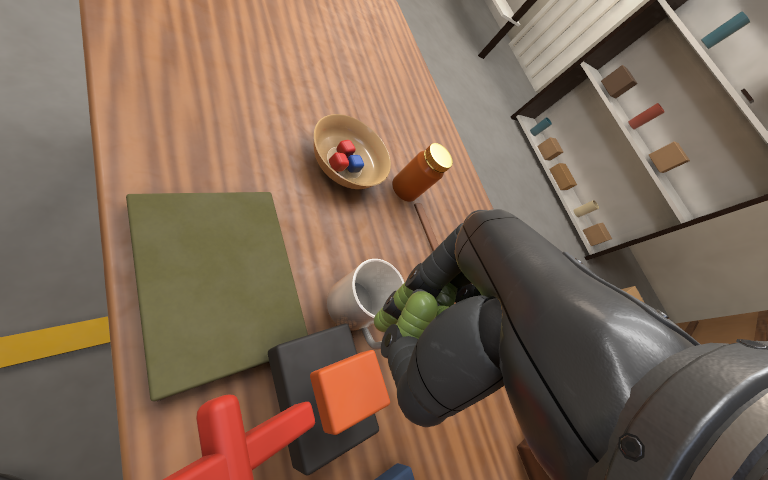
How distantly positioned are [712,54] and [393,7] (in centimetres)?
301.6

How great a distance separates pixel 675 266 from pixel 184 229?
4.715 metres

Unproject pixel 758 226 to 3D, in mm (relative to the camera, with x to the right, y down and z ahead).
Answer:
(3647, -131, 2941)

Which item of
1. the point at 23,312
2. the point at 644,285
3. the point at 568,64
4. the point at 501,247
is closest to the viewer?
the point at 501,247

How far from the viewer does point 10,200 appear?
0.943m

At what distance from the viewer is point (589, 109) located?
3.112m

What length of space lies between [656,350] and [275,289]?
1.388 feet

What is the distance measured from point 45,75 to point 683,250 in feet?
17.009

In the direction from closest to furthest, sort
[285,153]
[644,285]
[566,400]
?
1. [566,400]
2. [285,153]
3. [644,285]

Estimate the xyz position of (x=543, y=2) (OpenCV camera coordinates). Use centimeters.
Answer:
(222.6, -331.5, 421.6)

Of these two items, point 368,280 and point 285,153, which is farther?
point 285,153

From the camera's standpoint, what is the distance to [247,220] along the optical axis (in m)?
0.445

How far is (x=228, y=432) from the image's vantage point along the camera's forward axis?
199mm

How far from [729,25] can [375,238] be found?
329.0 centimetres

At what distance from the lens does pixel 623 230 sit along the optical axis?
9.839 feet

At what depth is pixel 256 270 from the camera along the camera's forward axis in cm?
42.4

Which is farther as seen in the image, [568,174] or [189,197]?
[568,174]

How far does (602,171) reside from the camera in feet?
10.113

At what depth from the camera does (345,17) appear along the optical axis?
855 mm

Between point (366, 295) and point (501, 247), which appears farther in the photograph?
point (366, 295)

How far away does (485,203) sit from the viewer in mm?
857

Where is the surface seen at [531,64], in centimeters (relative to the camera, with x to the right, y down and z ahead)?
(208.1, -247.6, 426.1)

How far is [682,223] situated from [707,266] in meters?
1.464
